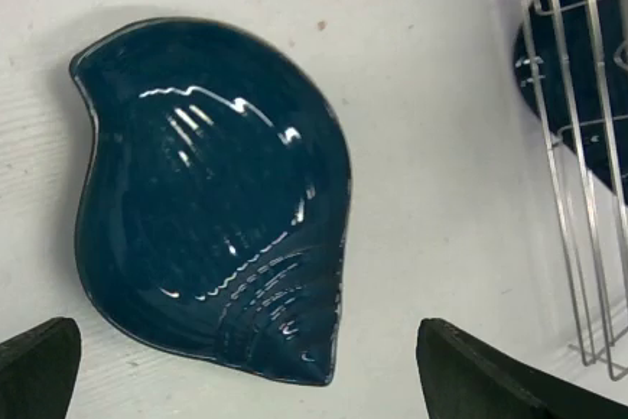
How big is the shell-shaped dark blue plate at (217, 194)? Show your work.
Actual size ≈ 16.3 cm
Edge pixels: (210, 22), (210, 360)
Apparent size = 360 - 22 = 338 px
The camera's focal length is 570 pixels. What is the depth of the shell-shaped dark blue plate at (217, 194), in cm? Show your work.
Distance from the camera = focal length * actual size / apparent size = 570 * 16.3 / 338 = 27.5 cm
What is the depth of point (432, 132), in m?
0.38
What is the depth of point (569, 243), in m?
0.47
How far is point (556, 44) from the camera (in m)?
0.38
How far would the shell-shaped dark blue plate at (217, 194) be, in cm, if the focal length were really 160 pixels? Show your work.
Distance from the camera = focal length * actual size / apparent size = 160 * 16.3 / 338 = 7.7 cm
